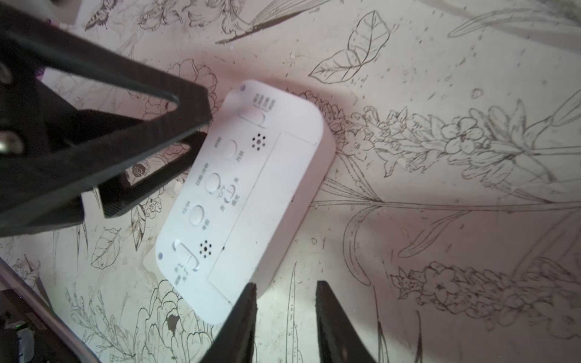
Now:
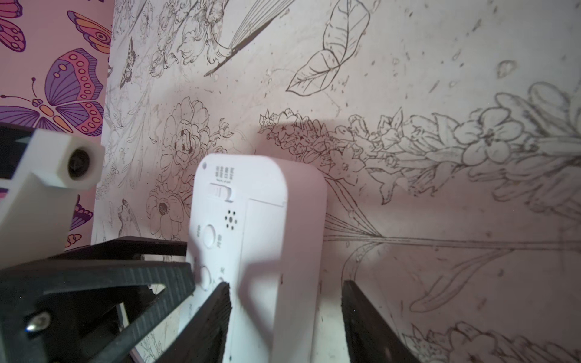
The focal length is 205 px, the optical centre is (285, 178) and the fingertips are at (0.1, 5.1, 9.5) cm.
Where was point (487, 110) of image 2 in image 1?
[463, 118]
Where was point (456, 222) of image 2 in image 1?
[437, 192]
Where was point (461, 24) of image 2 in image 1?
[453, 58]
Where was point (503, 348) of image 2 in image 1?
[458, 277]
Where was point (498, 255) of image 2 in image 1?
[461, 214]
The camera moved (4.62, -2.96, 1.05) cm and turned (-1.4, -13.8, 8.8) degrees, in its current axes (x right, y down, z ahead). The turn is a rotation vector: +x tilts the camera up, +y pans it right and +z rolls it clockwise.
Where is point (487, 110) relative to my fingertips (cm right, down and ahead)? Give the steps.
In image 1: (463, 118)
Lens distortion: small
Without the rotation = (463, 118) rotated by (1.4, 13.8, -8.8) degrees = (561, 54)
Parallax in x = 561 - 487 = 74 px
Pixels from centre = 561 - 285 = 276 px
Depth = (focal length * move right - pixels from centre * move ahead) / parallax = (205 * 4.62 - 276 * 1.05) / 74 = (947.1 - 289.8) / 74 = 657.3 / 74 = 8.9 cm
Right of the camera: about 8.8 cm
Down from the camera: about -2.7 cm
Offset = (right, down, depth) - fingertips = (8.8, -2.7, 8.9) - (0.1, 5.1, 9.5) = (8.7, -7.8, -0.6) cm
Between the fingers? no
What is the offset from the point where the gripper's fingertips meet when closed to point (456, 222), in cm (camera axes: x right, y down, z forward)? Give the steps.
In image 1: (437, 192)
Lens distortion: small
Without the rotation = (437, 192) rotated by (1.4, 13.8, -8.8) degrees = (532, 156)
Parallax in x = 532 - 456 = 76 px
Pixels from centre = 532 - 285 = 247 px
Depth = (focal length * move right - pixels from centre * move ahead) / parallax = (205 * 4.62 - 247 * 1.05) / 76 = (947.1 - 259.35) / 76 = 687.75 / 76 = 9.0 cm
Right of the camera = (x - centre x) * depth / focal length = (456 - 285) * 9.0 / 205 = 7.5 cm
Down from the camera = (y - centre y) * depth / focal length = (222 - 178) * 9.0 / 205 = 1.9 cm
Offset = (right, down, depth) - fingertips = (7.5, 1.9, 9.0) - (0.1, 5.1, 9.5) = (7.4, -3.2, -0.5) cm
Between the fingers? no
